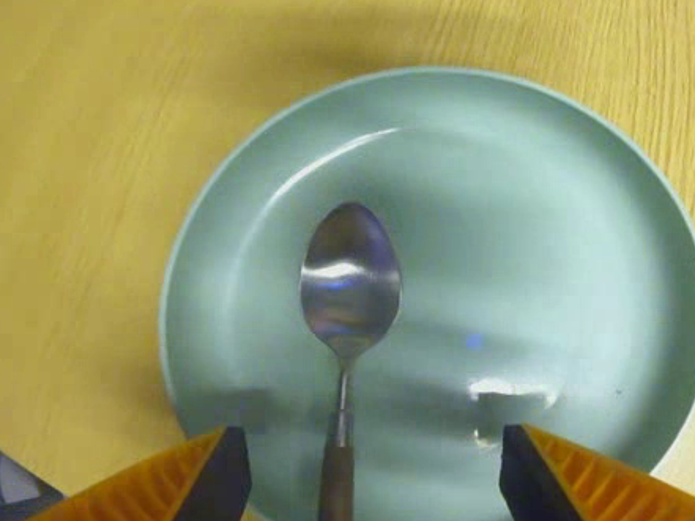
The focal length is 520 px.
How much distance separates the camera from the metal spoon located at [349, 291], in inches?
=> 7.7
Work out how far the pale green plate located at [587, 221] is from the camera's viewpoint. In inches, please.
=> 7.3
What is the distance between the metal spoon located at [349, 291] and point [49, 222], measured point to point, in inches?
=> 6.5
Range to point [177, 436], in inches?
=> 8.1
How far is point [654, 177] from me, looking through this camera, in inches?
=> 6.5
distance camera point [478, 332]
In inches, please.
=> 7.4
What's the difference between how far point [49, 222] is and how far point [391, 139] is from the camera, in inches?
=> 1.3
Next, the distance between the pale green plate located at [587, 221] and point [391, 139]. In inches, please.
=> 3.4
